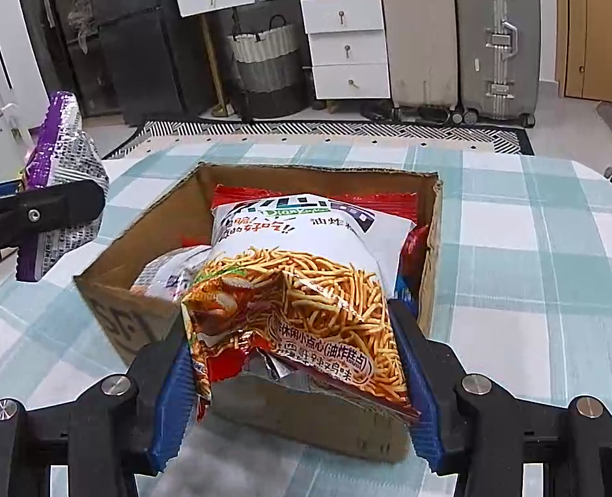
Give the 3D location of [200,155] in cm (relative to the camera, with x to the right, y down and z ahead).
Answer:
(-15.0, -13.1, 54.6)

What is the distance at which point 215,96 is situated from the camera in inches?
100.78

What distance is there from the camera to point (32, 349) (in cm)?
34.4

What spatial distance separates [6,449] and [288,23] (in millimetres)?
2450

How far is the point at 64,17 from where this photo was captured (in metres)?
2.341

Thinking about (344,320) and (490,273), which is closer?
(344,320)

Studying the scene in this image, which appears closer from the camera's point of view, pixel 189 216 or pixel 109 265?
pixel 109 265

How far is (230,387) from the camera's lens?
0.753 feet

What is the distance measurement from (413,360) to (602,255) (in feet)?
1.231

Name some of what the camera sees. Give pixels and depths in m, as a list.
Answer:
- purple bag (61, 144): 0.161 m
- noodle bag (308, 281): 0.098 m

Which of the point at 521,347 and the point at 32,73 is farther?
the point at 32,73

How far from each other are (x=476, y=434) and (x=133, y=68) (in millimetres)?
2809

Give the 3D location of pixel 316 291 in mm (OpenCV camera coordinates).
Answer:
(2, 10, 97)

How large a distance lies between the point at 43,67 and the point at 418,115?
123.55 inches

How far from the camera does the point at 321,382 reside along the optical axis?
0.101 metres

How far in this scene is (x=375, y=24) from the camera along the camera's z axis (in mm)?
1738

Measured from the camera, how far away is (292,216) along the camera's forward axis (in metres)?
0.120

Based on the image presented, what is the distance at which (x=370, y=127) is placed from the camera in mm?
1944
